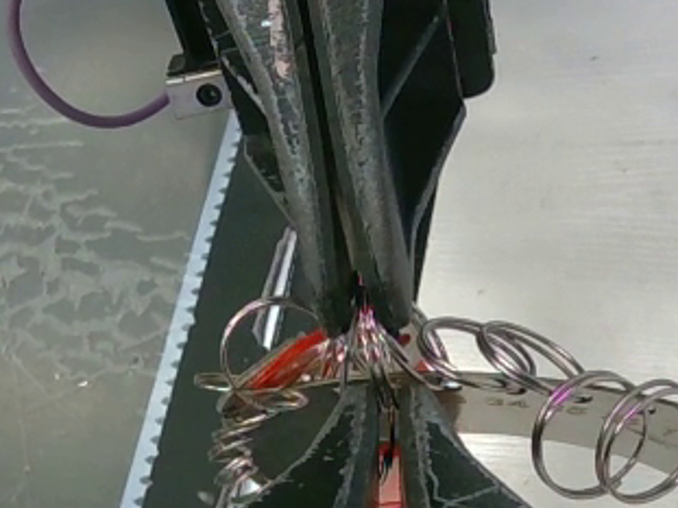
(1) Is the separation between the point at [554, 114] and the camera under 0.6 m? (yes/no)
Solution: Yes
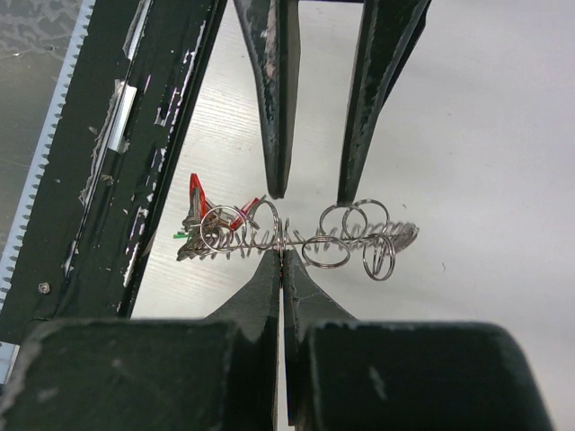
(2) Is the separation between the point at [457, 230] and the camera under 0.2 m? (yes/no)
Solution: No
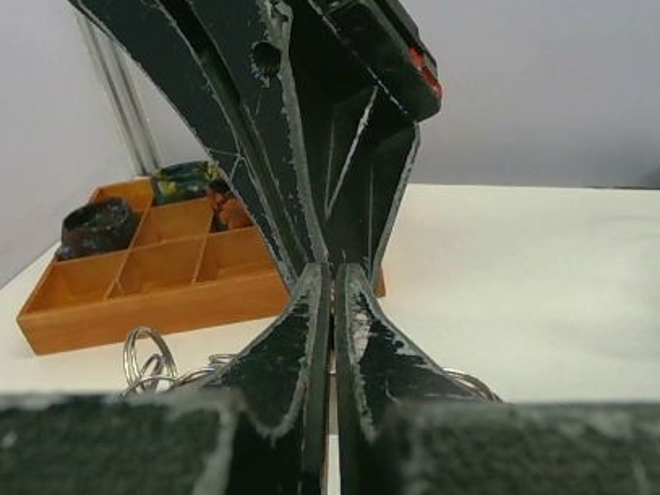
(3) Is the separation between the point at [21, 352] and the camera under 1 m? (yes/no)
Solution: Yes
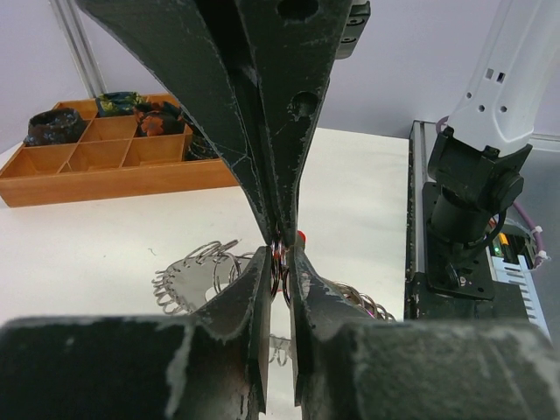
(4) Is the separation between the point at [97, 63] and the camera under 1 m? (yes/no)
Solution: Yes
